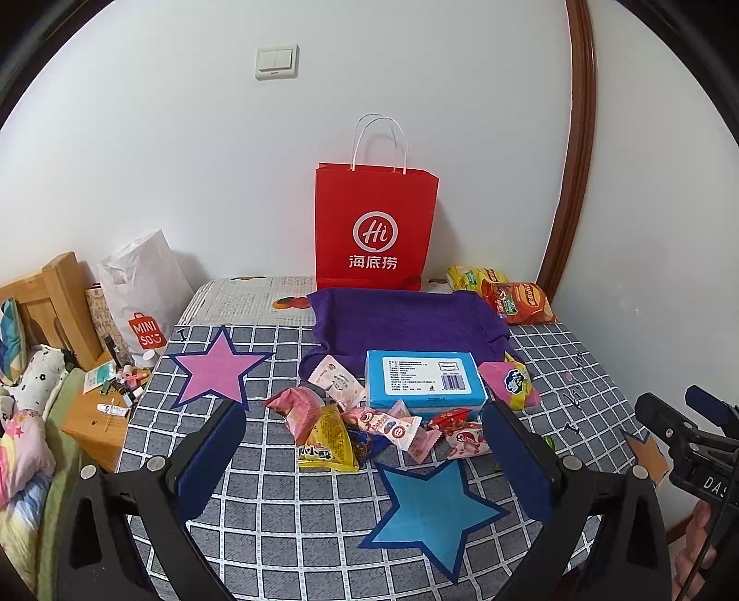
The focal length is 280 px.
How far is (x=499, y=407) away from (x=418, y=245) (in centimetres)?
48.5

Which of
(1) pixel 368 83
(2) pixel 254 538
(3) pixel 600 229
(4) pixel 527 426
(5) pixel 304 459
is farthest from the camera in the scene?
(3) pixel 600 229

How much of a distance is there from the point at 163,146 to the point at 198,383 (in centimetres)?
53.5

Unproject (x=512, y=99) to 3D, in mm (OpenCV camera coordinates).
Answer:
(365, -547, 465)

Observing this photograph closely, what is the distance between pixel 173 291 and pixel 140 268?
106mm

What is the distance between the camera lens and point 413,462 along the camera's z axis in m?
0.315

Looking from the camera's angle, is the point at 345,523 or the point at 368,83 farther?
the point at 368,83

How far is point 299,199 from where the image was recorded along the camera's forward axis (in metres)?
0.574

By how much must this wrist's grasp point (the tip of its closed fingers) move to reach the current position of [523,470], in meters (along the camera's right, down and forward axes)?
(0.050, 0.012, -0.060)

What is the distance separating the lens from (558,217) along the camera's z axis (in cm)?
65.7

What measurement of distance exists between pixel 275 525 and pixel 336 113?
0.688 meters

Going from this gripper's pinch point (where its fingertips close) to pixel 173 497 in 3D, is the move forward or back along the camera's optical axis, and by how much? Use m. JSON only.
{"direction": "back", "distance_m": 0.078}

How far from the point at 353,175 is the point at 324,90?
0.759ft

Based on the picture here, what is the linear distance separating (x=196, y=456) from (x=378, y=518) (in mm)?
255

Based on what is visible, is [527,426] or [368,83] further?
[368,83]

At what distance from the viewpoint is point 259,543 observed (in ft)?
0.679

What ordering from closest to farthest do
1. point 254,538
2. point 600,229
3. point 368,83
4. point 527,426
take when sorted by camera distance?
point 254,538
point 527,426
point 368,83
point 600,229

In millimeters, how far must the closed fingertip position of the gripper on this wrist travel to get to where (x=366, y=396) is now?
248

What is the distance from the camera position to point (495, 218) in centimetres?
65.9

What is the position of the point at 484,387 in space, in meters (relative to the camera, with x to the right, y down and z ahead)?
(0.160, 0.088, 0.350)

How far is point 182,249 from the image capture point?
0.584 meters

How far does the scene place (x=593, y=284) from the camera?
597 mm

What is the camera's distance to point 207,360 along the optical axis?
1.369ft

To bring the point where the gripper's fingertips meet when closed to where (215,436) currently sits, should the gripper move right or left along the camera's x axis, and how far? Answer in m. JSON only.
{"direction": "left", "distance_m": 0.049}

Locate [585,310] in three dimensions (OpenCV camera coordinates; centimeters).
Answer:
(63.5, -3.0, 63.5)

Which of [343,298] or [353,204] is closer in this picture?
[353,204]

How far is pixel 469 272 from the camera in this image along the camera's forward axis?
0.639m
